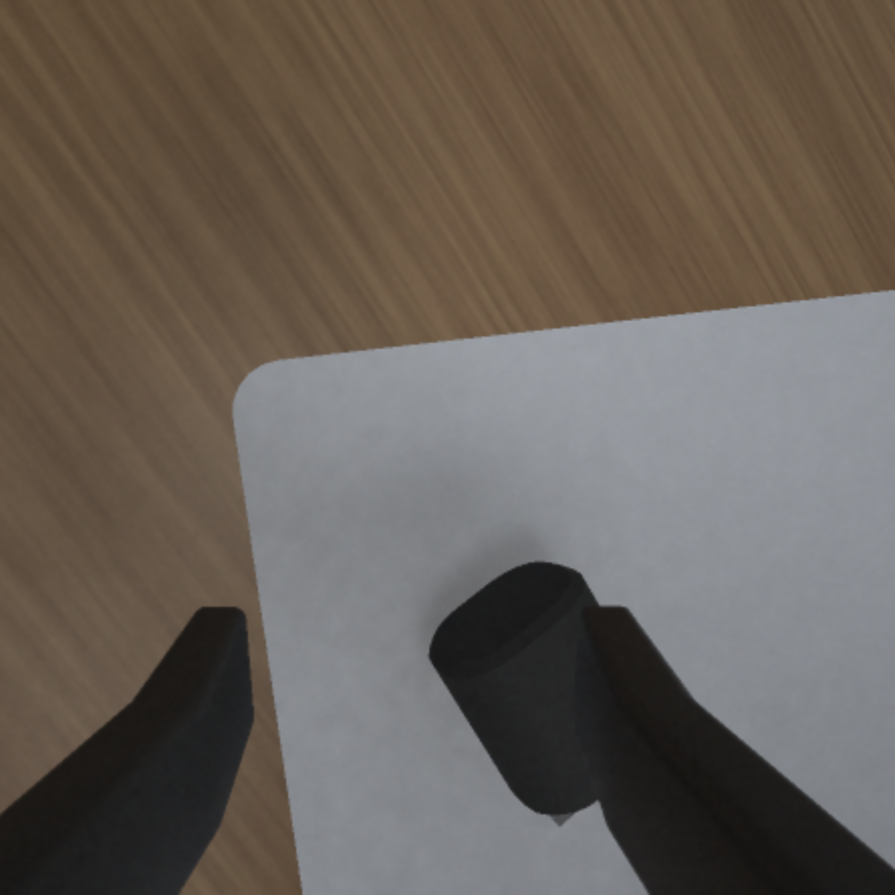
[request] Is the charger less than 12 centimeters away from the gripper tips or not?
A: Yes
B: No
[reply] A: Yes
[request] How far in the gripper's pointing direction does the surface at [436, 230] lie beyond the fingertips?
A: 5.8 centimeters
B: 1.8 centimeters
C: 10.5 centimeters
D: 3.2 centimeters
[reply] C: 10.5 centimeters
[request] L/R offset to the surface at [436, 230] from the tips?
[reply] 0.7 centimeters right
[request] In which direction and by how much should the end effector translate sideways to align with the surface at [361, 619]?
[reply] 1.2 centimeters left
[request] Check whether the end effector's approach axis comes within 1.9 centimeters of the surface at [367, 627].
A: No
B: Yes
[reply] A: No
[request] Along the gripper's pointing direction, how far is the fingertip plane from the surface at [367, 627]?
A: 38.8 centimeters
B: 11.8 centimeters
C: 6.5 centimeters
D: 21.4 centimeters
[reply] C: 6.5 centimeters
